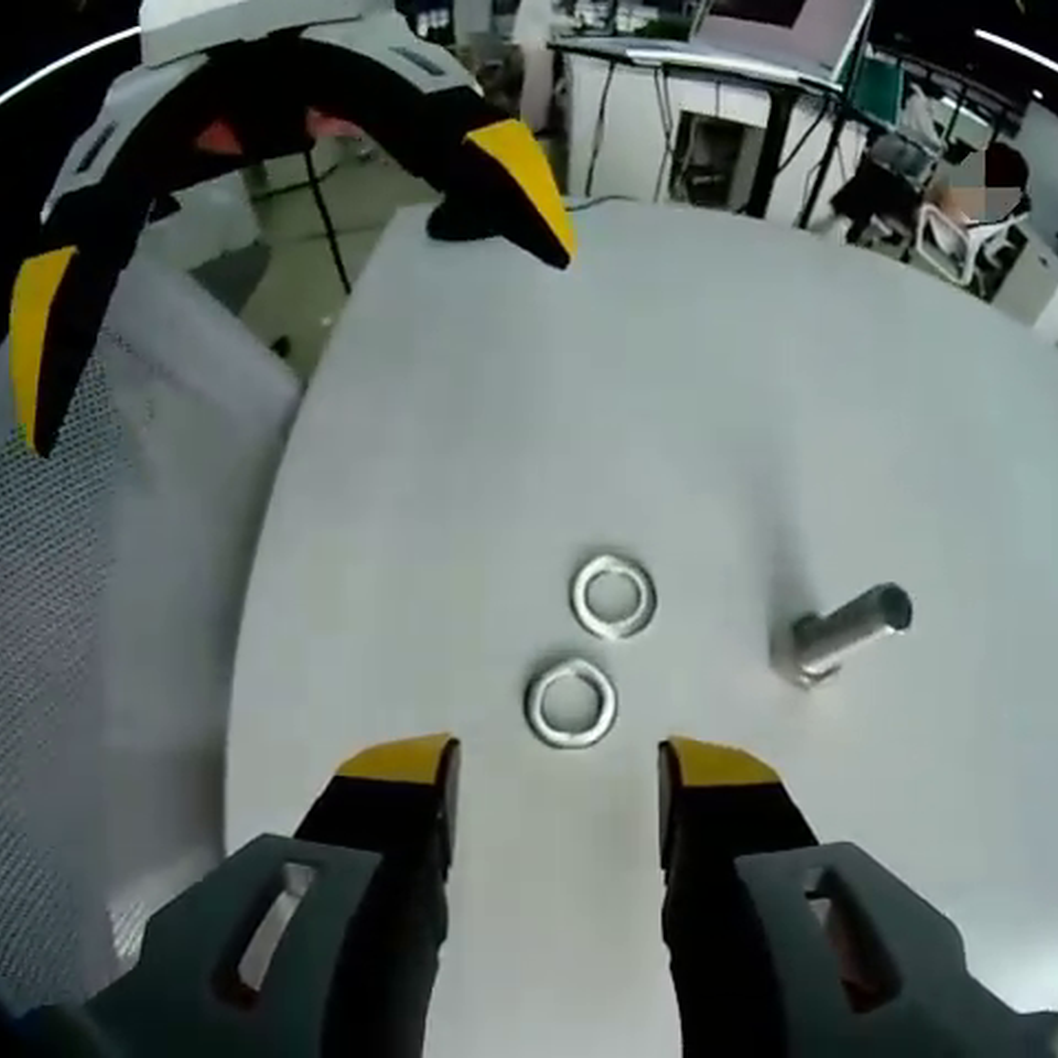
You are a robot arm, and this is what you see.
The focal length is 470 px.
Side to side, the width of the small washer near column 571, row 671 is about 3.4 cm.
